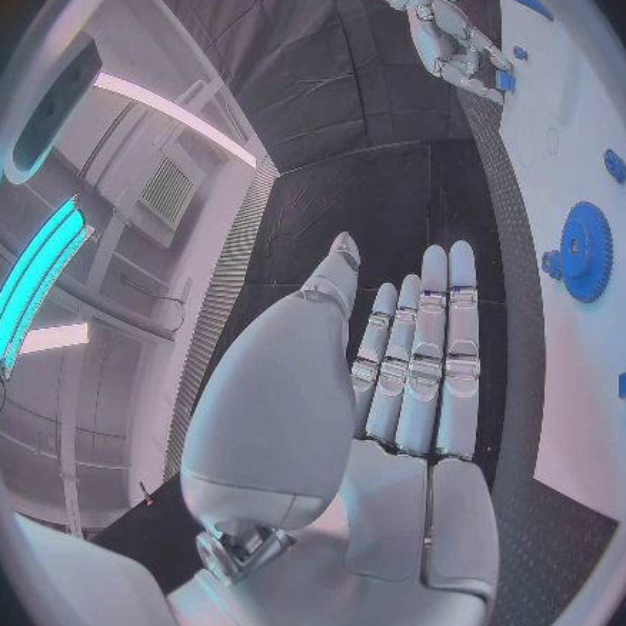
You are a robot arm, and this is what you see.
1. I wonder if point column 169, row 273 is further away from the camera than point column 426, row 140.
Yes.
2. camera to point column 269, row 116 distance pls
Reply in plain English.
Point column 269, row 116 sits about 100 cm away.
3. Not the pixel distance, the real one: how far is point column 400, row 226 from point column 269, row 116? Reply in plain English.
About 100 cm.
4. Based on this photo, what's the distance between point column 152, row 339 and point column 426, row 140? Reply in plain English.
249 cm or so.
